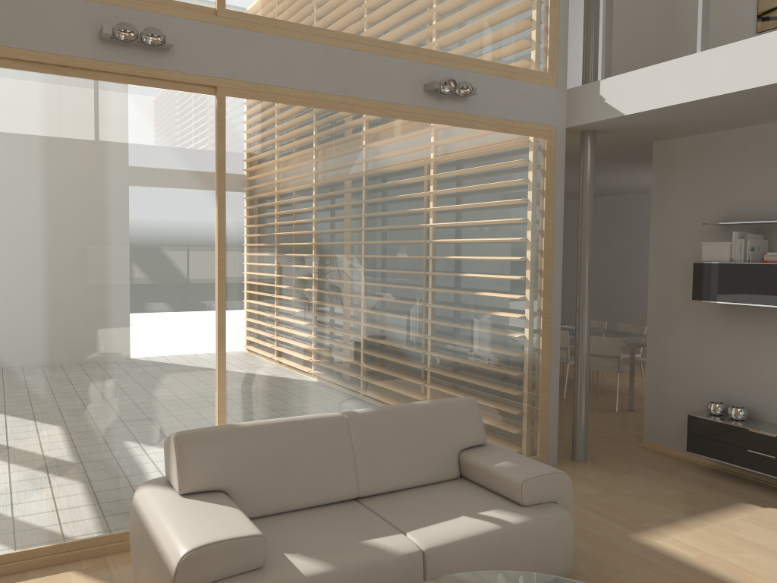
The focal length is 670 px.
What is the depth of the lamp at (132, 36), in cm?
359.5
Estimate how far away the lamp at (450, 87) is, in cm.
463.8
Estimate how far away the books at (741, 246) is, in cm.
506.3
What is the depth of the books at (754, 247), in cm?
499.3
